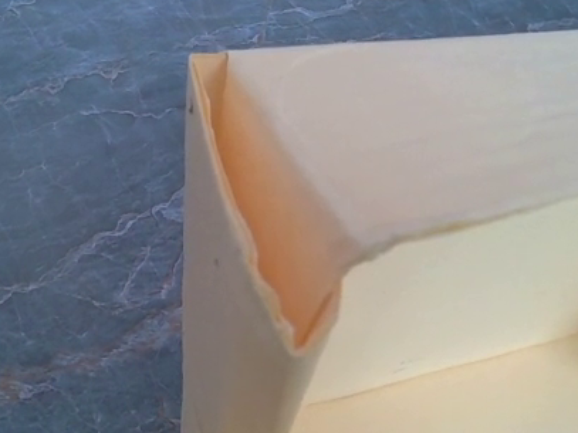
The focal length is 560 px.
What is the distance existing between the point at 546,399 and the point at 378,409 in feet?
0.189

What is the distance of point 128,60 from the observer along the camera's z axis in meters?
0.231

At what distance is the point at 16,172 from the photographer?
0.190m

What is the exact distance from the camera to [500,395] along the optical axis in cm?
18.2

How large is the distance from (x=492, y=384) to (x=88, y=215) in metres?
0.146

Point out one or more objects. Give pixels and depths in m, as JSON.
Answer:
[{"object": "box", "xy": [465, 166], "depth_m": 0.091}]

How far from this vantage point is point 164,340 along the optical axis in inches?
6.74

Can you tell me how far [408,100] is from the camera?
0.102m

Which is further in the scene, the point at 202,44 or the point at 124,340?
the point at 202,44

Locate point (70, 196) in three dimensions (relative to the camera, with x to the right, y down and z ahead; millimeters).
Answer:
(-77, -7, 191)

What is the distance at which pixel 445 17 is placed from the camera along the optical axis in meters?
0.294

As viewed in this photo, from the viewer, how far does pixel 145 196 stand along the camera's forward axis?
0.649 ft

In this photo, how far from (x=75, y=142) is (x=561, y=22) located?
10.07 inches

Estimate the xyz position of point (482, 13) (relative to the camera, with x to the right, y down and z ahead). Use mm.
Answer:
(97, -102, 302)

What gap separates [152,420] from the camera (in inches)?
6.18

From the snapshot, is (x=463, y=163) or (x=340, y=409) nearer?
(x=463, y=163)

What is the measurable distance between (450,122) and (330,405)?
0.332ft

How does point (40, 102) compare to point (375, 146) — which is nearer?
point (375, 146)
